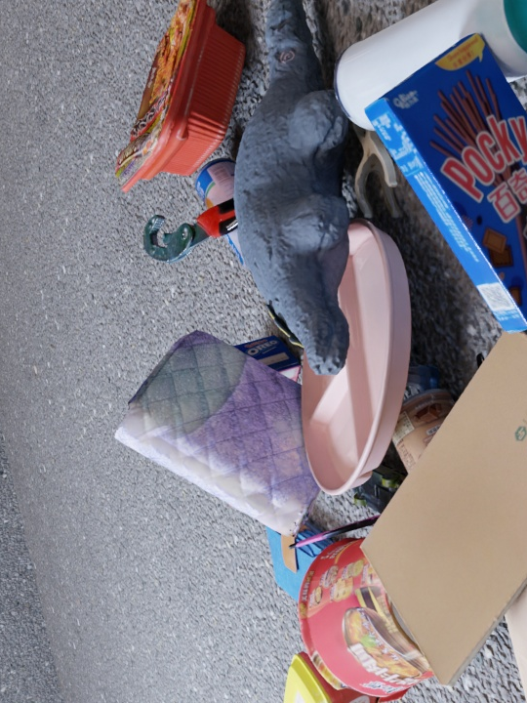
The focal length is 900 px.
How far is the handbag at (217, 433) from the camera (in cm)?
84.9
